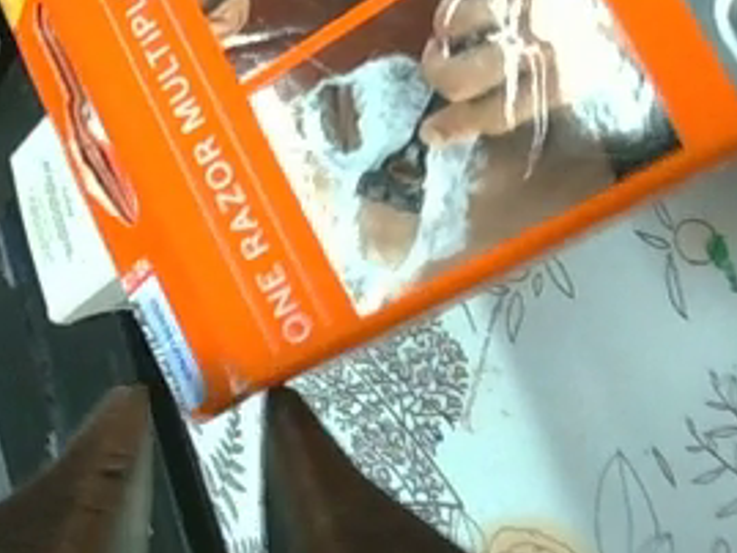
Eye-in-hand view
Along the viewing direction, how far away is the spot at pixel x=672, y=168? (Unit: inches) I'd estimate 4.4 inches.
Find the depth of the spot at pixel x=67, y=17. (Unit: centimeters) Depth: 13.5 centimeters.
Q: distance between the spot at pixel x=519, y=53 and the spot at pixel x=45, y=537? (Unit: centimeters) It comes to 6.8 centimeters.
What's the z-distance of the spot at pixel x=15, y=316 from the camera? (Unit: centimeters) I'd estimate 41.8 centimeters.
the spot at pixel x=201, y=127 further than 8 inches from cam No.
